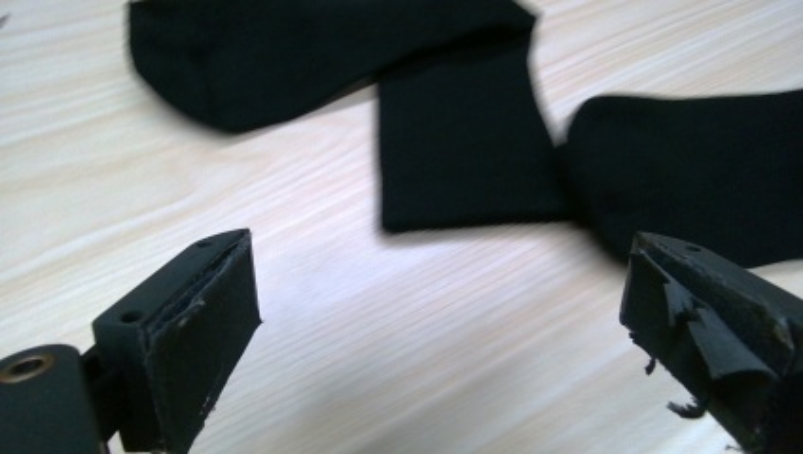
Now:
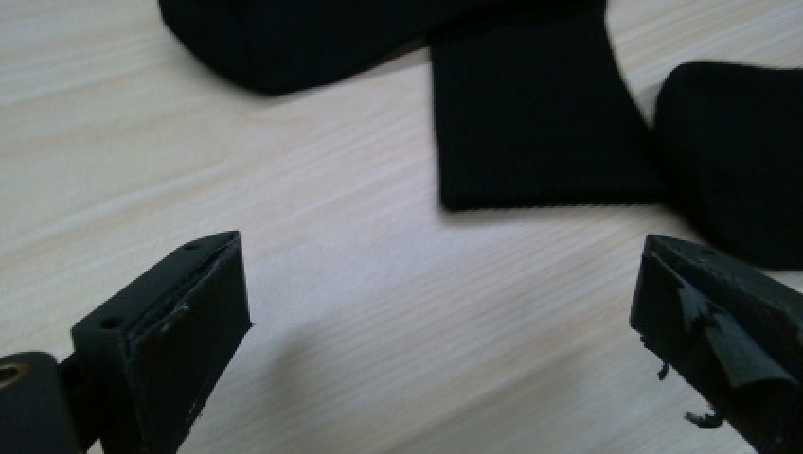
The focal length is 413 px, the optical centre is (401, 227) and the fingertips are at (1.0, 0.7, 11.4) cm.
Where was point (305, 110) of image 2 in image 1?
[263, 147]
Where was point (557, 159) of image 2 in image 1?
[483, 185]
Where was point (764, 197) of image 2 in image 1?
[656, 213]
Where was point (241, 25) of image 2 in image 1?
[205, 69]
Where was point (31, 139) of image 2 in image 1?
[13, 180]
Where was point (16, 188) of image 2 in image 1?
[0, 226]
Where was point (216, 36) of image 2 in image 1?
[182, 81]
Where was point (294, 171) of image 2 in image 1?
[253, 202]
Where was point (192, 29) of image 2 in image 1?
[159, 73]
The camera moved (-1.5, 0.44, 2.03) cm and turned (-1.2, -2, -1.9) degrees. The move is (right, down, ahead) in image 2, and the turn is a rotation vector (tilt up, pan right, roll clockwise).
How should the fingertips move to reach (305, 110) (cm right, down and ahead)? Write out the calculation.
Same point in image 1: (263, 147)
Lens distortion: small
Corrected for the turn = (263, 147) rotated by (1.2, 2, 1.9) degrees = (281, 135)
Shift in y = 135 − 110 = 25 px
Pixels from centre = 135 − 227 = -92 px
Depth = (focal length × move down − pixels from centre × move ahead) ÷ shift = (413 × 0.44 − (-92) × 2.03) ÷ 25 = (181.72 − (-186.76)) ÷ 25 = 368.48 ÷ 25 = 14.7 cm
Right of the camera = (x − centre x) × depth ÷ focal length = (305 − 401) × 14.7 ÷ 413 = -3.4 cm
Down from the camera = (y − centre y) × depth ÷ focal length = (110 − 227) × 14.7 ÷ 413 = -4.2 cm
From the fingertips = (right, down, depth) − fingertips = (-3.4, -4.2, 14.7) − (1.0, 0.7, 11.4) = (-4.4, -4.9, 3.3) cm
Between the fingers? no
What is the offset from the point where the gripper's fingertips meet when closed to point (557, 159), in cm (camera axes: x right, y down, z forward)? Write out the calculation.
Same point in image 1: (483, 185)
Lens distortion: small
Corrected for the turn = (483, 185) rotated by (1.2, 2, 1.9) degrees = (500, 179)
Shift in x = 500 − 557 = -57 px
Pixels from centre = 500 − 401 = 99 px
Depth = (focal length × move right − pixels from centre × move ahead) ÷ shift = (413 × (-1.5) − 99 × 2.03) ÷ (-57) = (-619.5 − 200.97) ÷ (-57) = -820.47 ÷ (-57) = 14.4 cm
Right of the camera = (x − centre x) × depth ÷ focal length = (557 − 401) × 14.4 ÷ 413 = 5.4 cm
Down from the camera = (y − centre y) × depth ÷ focal length = (159 − 227) × 14.4 ÷ 413 = -2.4 cm
From the fingertips = (right, down, depth) − fingertips = (5.4, -2.4, 14.4) − (1.0, 0.7, 11.4) = (4.4, -3.1, 3.0) cm
Between the fingers? no
